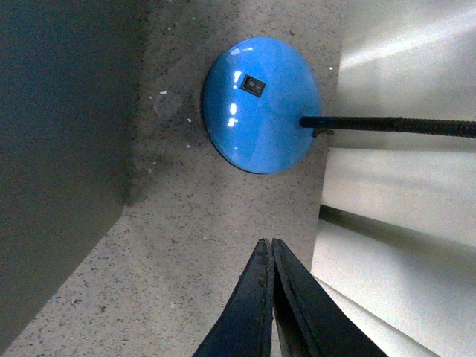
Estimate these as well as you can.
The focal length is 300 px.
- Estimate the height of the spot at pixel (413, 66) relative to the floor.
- around 0.098 m
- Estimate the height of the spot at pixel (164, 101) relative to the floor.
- around 0.000 m
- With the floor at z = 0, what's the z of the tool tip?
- around 0.197 m
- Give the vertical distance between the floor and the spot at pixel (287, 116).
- around 0.029 m
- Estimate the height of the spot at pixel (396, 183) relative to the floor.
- around 0.100 m
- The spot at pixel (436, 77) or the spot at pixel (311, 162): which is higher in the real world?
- the spot at pixel (436, 77)
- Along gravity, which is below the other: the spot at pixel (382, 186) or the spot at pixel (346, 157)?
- the spot at pixel (346, 157)
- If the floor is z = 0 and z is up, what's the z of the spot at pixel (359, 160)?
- around 0.046 m
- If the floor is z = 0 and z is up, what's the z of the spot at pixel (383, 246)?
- around 0.081 m
